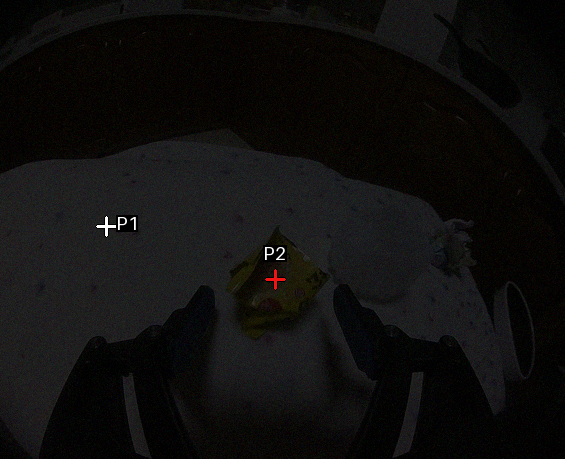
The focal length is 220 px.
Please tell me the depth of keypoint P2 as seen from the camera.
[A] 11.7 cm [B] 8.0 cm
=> [A] 11.7 cm
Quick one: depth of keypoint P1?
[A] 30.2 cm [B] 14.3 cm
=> [B] 14.3 cm
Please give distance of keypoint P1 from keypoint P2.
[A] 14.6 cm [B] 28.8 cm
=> [A] 14.6 cm
